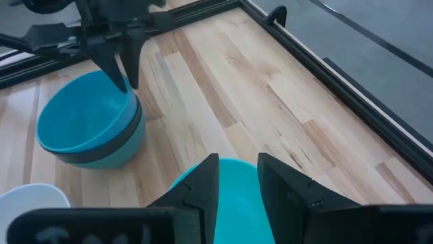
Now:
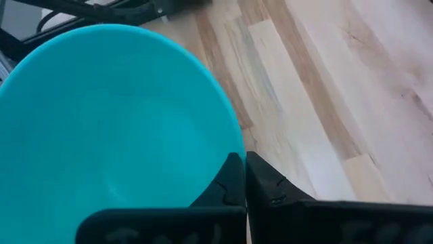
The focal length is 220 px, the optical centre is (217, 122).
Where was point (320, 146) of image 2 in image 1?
[210, 121]
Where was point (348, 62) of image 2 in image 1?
[228, 71]
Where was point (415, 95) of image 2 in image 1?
[267, 85]
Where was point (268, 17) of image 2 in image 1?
[178, 51]
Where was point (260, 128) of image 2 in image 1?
[168, 116]
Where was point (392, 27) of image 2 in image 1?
[254, 51]
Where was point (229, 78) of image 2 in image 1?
[147, 89]
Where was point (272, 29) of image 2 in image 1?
[180, 57]
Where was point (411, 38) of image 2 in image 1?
[264, 56]
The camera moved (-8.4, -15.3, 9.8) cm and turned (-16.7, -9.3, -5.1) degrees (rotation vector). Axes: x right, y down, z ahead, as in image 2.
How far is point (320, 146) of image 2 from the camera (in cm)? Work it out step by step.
Same point in image 1: (210, 121)
Lens distortion: small
With the camera's turn undone = (210, 121) rotated by (16.7, 9.3, 5.1) degrees = (250, 56)
Shift in y = 56 - 146 = -90 px
Pixels from centre = 56 - 122 = -66 px
Depth = (focal length * move down - pixels from centre * move ahead) / shift = (220 * (-15.3) - (-66) * 9.8) / (-90) = (-3366 - (-646.8)) / (-90) = -2719.2 / (-90) = 30.2 cm
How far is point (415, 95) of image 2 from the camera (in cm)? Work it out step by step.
Same point in image 1: (267, 85)
Lens distortion: small
With the camera's turn undone = (267, 85) rotated by (16.7, 9.3, 5.1) degrees = (321, 16)
Shift in x = 321 - 415 = -94 px
Pixels from centre = 321 - 217 = 104 px
Depth = (focal length * move right - pixels from centre * move ahead) / shift = (220 * (-8.4) - 104 * 9.8) / (-94) = (-1848 - 1019.2) / (-94) = -2867.2 / (-94) = 30.5 cm
